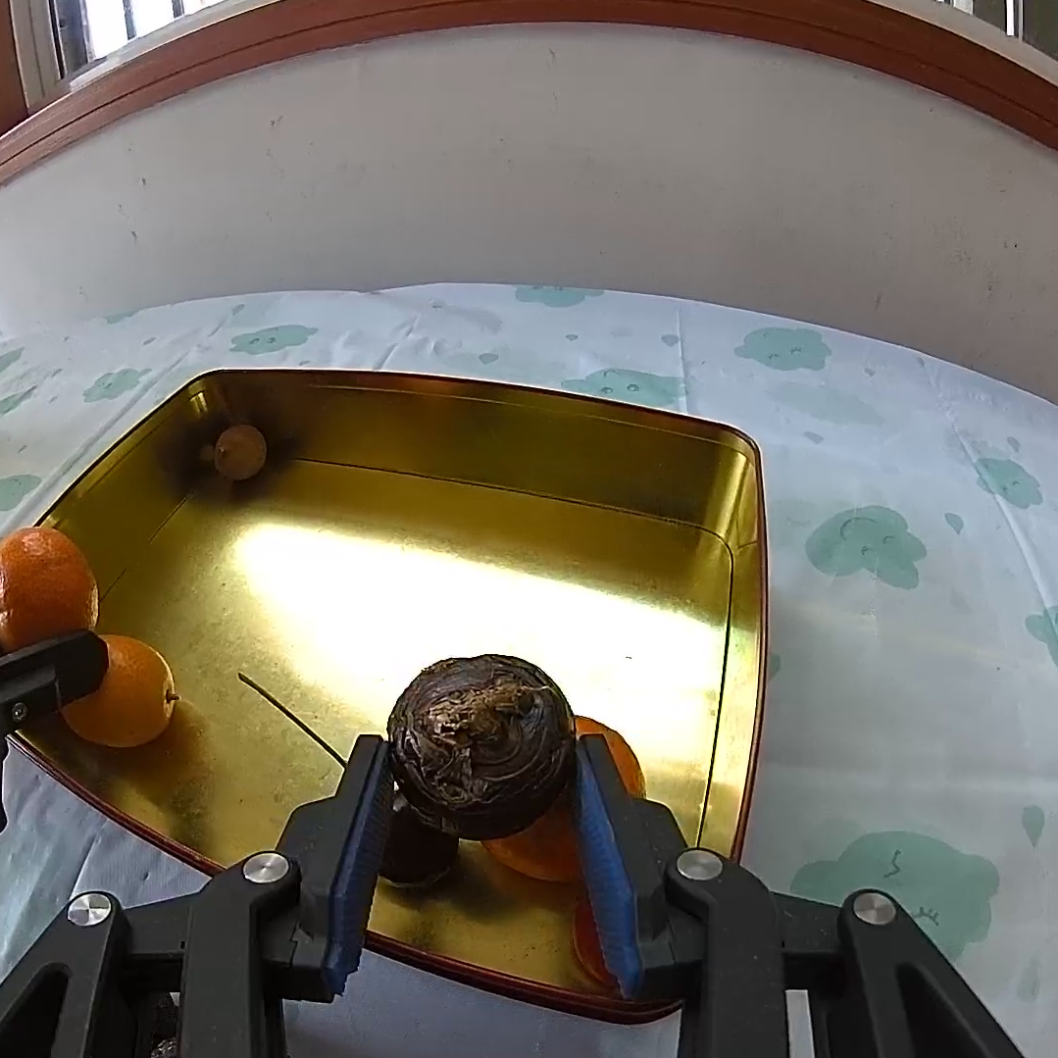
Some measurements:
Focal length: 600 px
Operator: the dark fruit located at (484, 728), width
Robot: About 0.035 meters
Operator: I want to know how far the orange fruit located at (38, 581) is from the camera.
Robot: About 0.137 meters
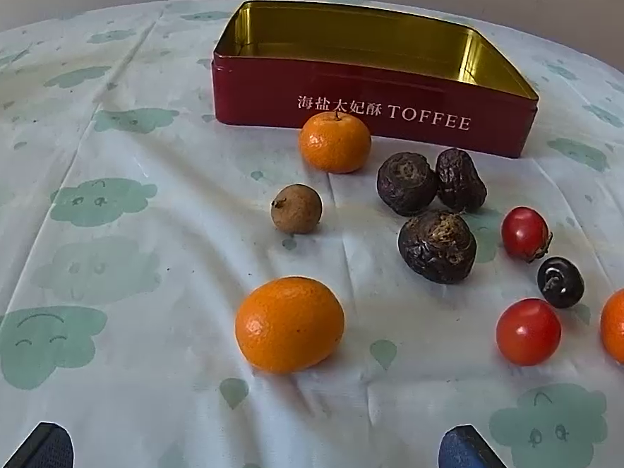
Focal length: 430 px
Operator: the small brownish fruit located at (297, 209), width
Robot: About 0.025 meters
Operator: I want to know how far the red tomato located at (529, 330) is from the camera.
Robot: About 0.154 meters
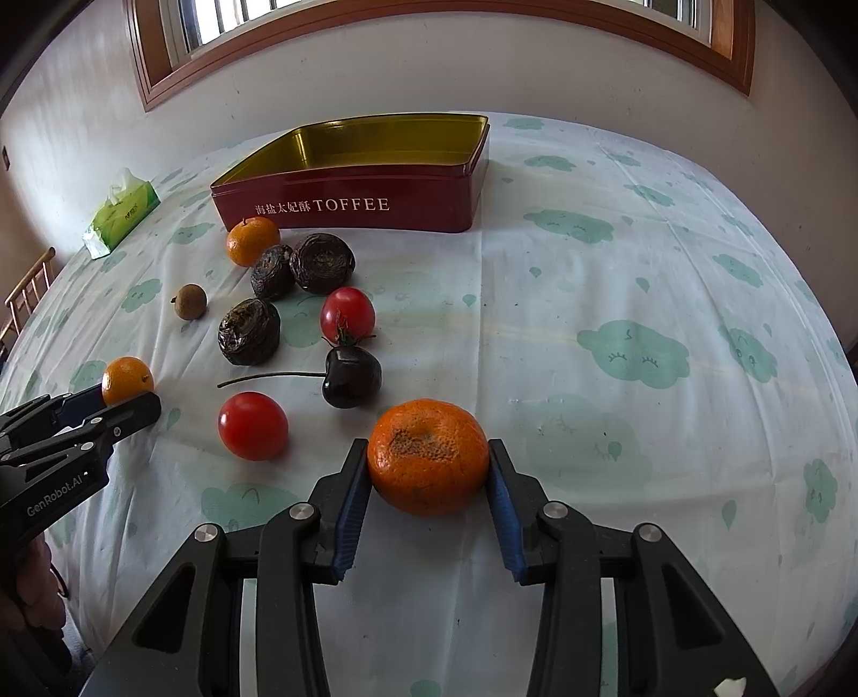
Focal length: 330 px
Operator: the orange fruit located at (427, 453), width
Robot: About 0.038 meters
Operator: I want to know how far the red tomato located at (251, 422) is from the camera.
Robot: About 0.115 meters
